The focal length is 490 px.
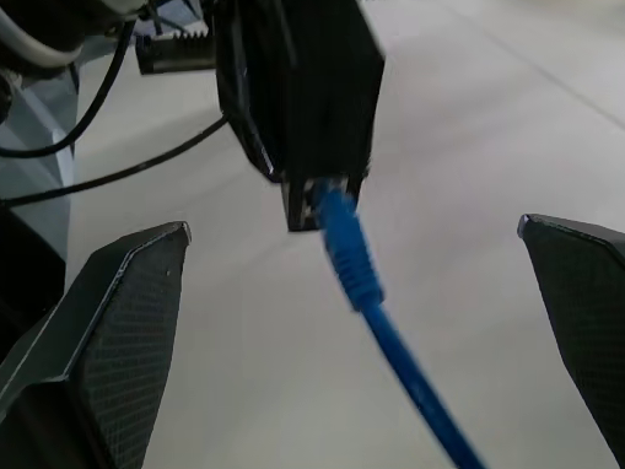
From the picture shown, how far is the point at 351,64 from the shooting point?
100 mm

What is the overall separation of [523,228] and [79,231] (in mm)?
328

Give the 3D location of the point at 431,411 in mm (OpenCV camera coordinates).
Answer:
(23, 34, 95)

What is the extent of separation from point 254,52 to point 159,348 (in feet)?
0.261

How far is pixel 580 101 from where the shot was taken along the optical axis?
0.328m

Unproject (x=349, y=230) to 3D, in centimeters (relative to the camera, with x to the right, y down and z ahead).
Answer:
(0.8, -0.1, 11.2)

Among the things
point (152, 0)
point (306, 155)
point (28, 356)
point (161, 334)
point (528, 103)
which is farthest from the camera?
point (528, 103)

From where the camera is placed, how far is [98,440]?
0.062 meters

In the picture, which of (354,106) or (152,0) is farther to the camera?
(152,0)

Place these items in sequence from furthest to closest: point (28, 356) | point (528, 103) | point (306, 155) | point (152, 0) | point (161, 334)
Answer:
1. point (528, 103)
2. point (152, 0)
3. point (306, 155)
4. point (161, 334)
5. point (28, 356)

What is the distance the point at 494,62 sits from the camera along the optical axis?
0.382m

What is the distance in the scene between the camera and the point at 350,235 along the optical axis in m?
0.111

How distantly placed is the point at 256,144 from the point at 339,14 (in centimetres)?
3.7

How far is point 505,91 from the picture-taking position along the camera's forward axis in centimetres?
35.4

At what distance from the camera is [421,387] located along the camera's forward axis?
0.097 metres

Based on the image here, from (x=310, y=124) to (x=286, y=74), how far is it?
1.3 centimetres

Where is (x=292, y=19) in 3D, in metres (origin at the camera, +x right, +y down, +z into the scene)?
(-0.004, -0.048, 0.106)

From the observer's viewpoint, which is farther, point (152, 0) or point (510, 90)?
point (510, 90)

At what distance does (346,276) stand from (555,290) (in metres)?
0.041

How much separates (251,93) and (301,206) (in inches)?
1.24

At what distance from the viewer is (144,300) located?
76mm

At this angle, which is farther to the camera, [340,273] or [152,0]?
[152,0]

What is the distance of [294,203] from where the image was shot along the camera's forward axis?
126 millimetres
